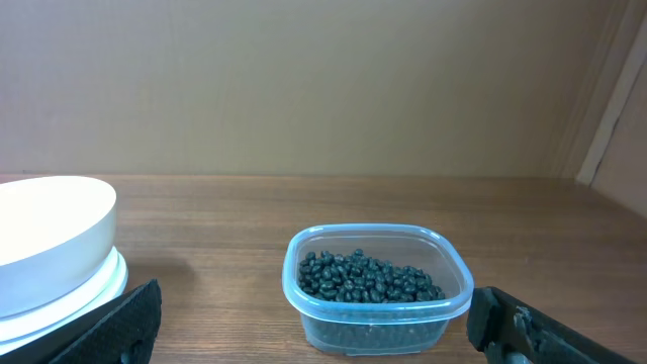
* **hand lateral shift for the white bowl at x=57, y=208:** left 12 inches
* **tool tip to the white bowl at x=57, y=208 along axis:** 10 inches
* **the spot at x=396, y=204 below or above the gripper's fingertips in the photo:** above
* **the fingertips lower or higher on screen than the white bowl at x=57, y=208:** lower
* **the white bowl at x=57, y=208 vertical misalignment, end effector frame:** down 4 inches
